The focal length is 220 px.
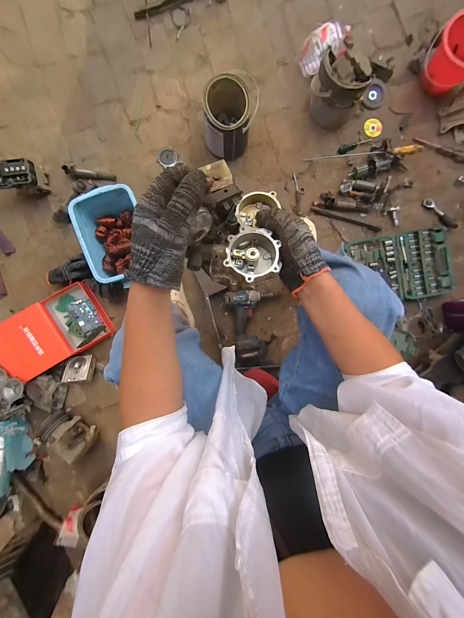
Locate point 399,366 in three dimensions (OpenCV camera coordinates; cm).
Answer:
(23.4, 8.1, 30.8)

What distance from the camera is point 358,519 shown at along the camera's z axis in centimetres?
19.0

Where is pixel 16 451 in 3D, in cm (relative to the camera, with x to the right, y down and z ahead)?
(-72.7, 48.1, 74.4)

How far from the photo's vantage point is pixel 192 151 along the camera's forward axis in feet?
2.608

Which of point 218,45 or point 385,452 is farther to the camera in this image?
point 218,45

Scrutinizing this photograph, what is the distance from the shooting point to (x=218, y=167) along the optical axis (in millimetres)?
277

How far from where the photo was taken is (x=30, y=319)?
0.735 meters

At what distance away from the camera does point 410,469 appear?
20.4 centimetres

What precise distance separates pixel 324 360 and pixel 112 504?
359mm

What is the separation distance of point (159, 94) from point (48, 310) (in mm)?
847

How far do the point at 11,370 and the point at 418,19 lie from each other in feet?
5.916

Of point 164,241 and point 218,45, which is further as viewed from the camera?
point 218,45

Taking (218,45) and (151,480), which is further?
(218,45)

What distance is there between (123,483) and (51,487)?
92.2 centimetres

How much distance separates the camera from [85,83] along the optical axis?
2.491 ft

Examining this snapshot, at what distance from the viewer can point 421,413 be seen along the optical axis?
0.223 metres

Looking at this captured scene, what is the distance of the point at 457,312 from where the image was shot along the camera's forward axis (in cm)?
76.6

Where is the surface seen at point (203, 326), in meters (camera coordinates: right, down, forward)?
(-0.110, 0.068, 0.838)

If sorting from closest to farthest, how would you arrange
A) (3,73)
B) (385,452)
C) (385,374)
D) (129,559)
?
(129,559), (385,452), (385,374), (3,73)

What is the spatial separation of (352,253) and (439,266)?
0.307 meters

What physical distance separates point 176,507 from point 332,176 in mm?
980

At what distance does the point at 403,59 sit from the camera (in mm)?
746

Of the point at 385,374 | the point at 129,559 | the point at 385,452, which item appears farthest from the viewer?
the point at 385,374
